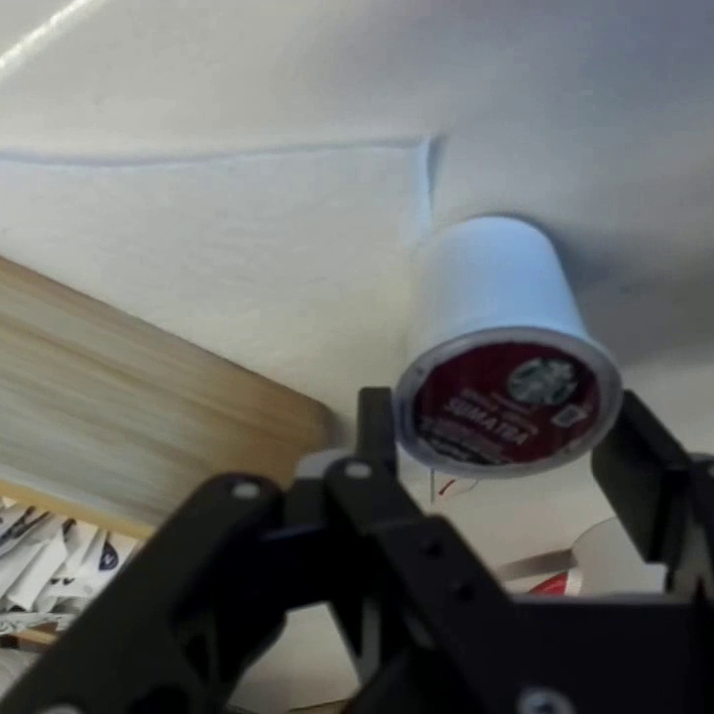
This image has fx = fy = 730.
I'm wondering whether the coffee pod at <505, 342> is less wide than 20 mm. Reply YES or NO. NO
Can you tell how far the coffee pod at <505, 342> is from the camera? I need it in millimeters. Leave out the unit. 140
